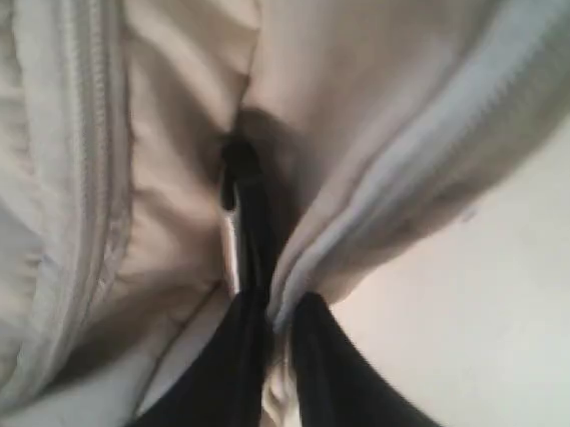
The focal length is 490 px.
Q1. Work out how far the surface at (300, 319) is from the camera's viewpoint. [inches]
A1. Its depth is about 4.0 inches.

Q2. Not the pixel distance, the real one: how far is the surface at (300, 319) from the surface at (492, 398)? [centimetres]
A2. Close to 10.9 centimetres.

